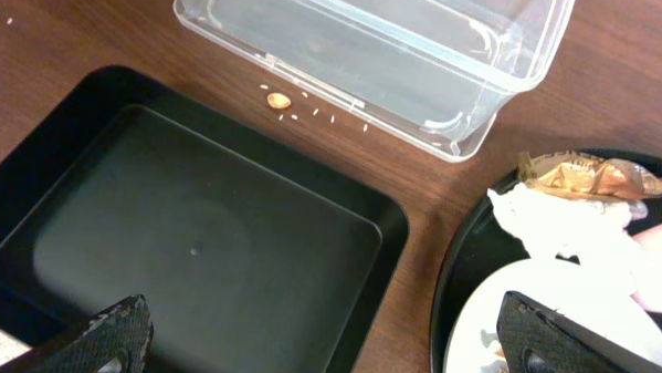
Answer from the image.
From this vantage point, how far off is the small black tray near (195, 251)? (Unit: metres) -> 0.269
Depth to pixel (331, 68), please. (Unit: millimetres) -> 325
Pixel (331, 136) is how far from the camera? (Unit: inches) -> 12.6
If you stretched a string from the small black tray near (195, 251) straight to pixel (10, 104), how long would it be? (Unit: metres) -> 0.209
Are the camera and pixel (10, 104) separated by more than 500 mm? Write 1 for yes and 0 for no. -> 0
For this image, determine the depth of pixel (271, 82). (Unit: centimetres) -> 33.4
